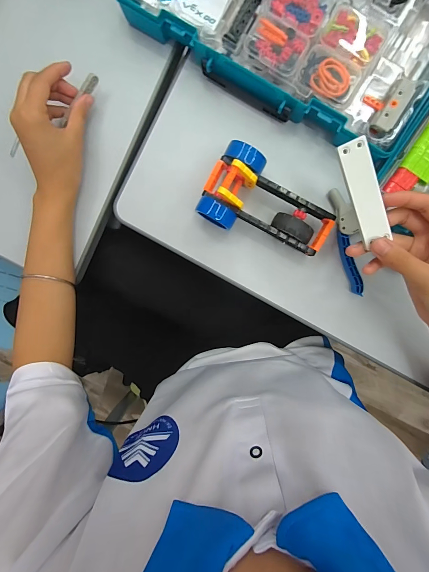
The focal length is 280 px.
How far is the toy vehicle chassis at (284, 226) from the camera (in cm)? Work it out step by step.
Edges: (210, 172), (327, 238)
Physical size ≈ 15.7 cm
Apparent size = √((327 - 210)² + (238 - 172)²) = 134 px
Distance from the camera = focal length · physical size / apparent size = 280 · 15.7 / 134 = 32.8 cm
